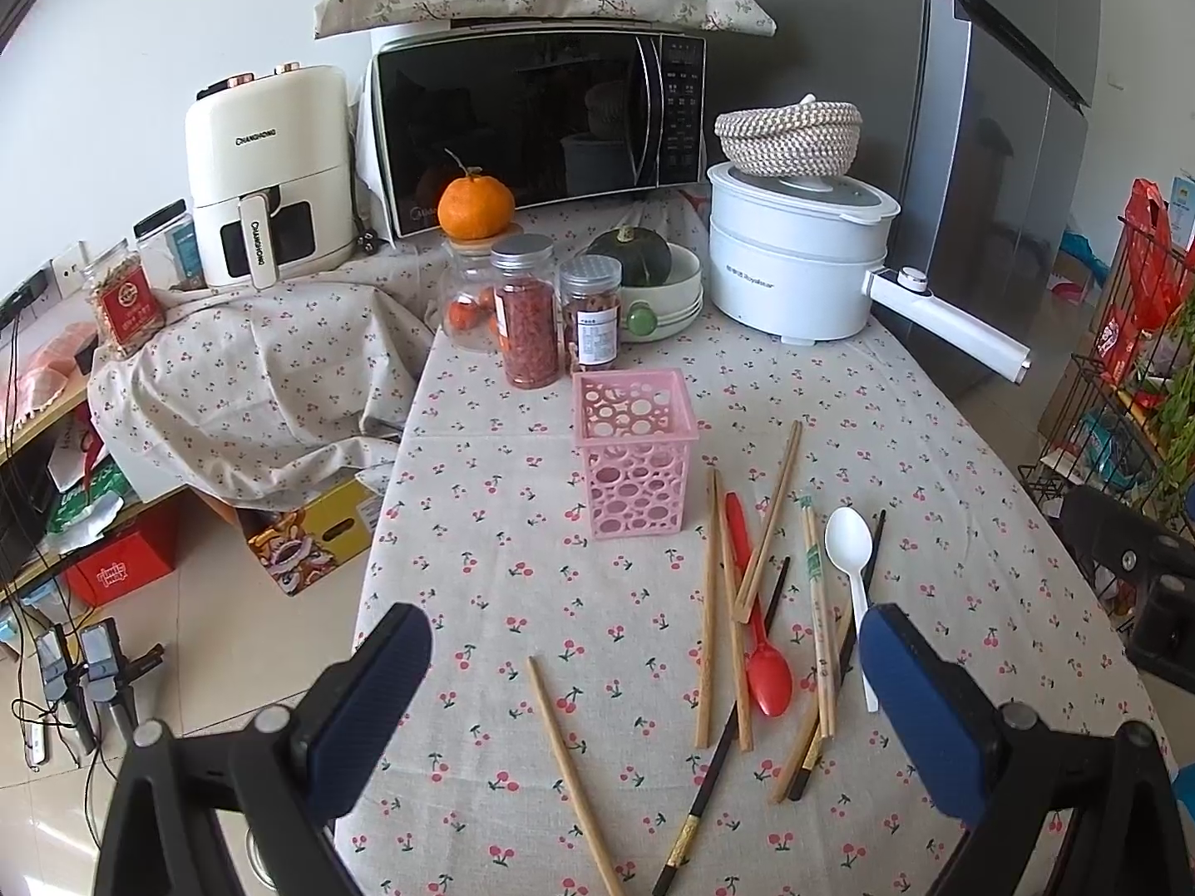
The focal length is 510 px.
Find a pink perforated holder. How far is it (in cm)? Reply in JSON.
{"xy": [634, 476], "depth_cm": 33.5}
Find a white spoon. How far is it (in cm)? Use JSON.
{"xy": [847, 539], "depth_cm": 36.0}
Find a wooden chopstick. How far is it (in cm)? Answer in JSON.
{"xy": [746, 593], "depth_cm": 32.5}
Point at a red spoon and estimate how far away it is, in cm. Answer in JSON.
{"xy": [769, 671], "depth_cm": 28.1}
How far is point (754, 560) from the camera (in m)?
0.347
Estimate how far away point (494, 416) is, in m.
0.472
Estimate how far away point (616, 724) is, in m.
0.272
